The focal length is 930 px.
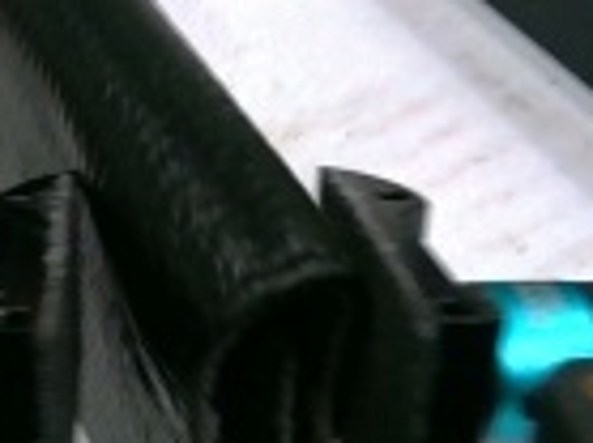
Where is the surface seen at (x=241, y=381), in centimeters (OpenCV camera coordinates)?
(-0.6, 1.7, 9.7)

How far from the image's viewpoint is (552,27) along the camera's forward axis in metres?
0.25

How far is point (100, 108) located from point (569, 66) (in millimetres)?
164

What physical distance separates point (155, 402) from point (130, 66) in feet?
0.14

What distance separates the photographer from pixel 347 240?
104 millimetres

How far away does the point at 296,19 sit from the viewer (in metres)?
0.27

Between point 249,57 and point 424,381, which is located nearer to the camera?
point 424,381

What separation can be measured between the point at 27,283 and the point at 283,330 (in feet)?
0.09

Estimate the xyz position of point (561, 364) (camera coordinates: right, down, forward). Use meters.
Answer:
(0.022, 0.013, 0.085)

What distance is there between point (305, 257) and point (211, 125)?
0.02 meters

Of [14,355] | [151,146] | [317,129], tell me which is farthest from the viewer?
[317,129]

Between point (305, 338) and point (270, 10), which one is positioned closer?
point (305, 338)

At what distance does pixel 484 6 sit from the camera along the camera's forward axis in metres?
0.27

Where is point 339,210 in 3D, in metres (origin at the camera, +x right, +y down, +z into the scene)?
(0.004, -0.001, 0.109)

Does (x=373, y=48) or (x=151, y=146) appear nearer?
(x=151, y=146)

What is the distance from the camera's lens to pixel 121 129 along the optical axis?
0.11 meters

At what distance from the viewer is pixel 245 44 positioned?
0.844 feet

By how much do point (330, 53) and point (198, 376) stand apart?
17.3 centimetres

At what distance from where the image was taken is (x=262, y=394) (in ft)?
0.32

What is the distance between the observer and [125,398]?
0.13 meters

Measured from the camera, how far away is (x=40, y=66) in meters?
0.13

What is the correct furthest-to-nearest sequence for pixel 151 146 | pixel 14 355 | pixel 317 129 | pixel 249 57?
pixel 249 57 > pixel 317 129 > pixel 151 146 > pixel 14 355
